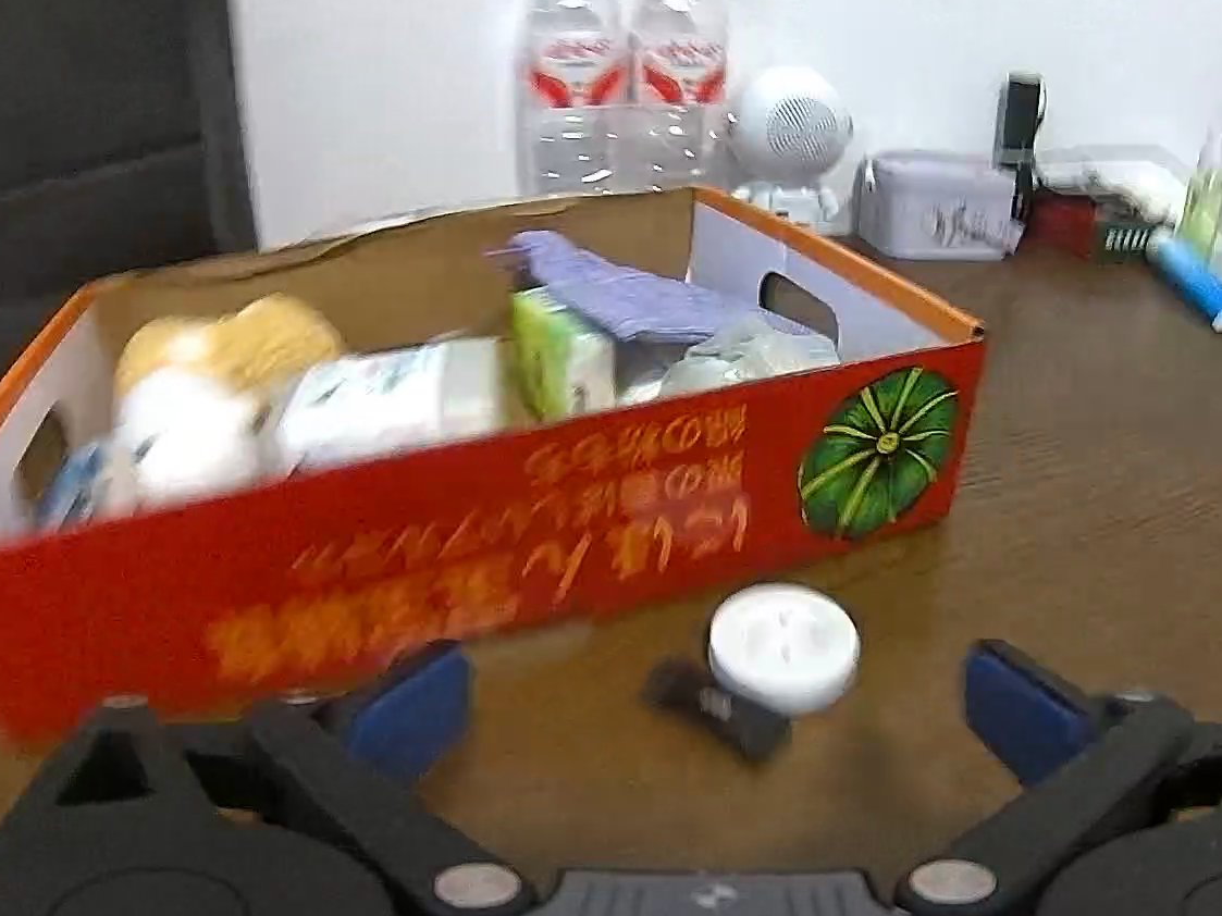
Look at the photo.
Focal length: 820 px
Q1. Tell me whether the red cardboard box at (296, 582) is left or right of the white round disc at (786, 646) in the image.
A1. left

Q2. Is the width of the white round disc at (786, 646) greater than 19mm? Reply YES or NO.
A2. YES

